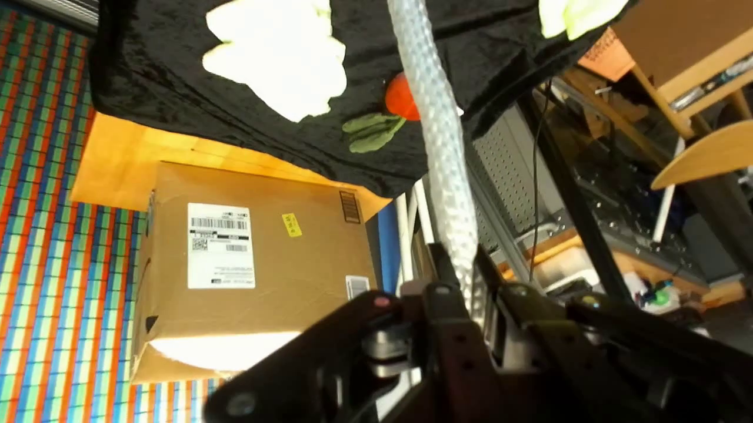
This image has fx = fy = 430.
Suppose the yellow cloth @ (573, 16) gets bumped leftward in the photo. Does that move it toward the centre? -> yes
If the image centre were the origin and the x-axis pointed left, would the yellow cloth @ (573, 16)'s x value be negative or positive? -> negative
Pushing the white tag @ (220, 251) in a straight line until it touches the red vegetable @ (398, 97): which way does the white tag @ (220, 251) travel in the camera's view, right or left? -> right
Hit the white tag @ (220, 251) from its right side, as seen in the image: would it move toward the picture's middle? -> no
